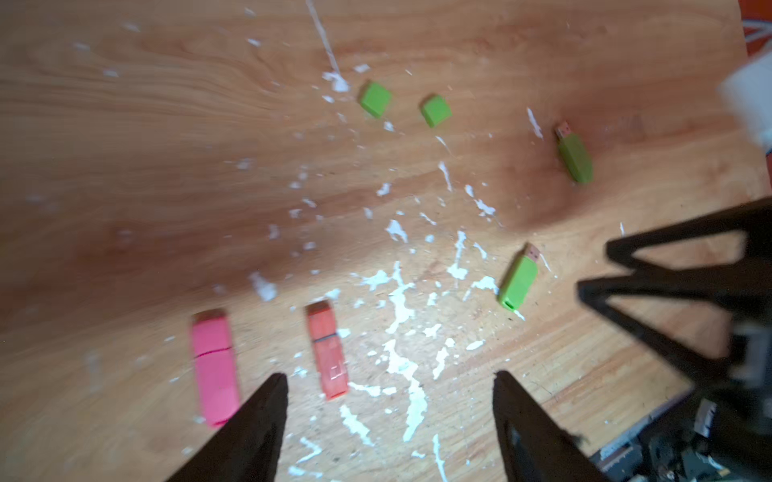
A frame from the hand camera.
the pink drive @ column 214, row 368 left-right relation to gripper: Left
end effector line-up move for the green cap: Left: 1.1 centimeters; up: 8.1 centimeters
the green cap forward separation from the gripper tips along the approach axis: 15.1 centimeters
closer to TCP (the orange drive @ column 327, row 355/the lime-green drive @ column 518, row 280): The orange drive
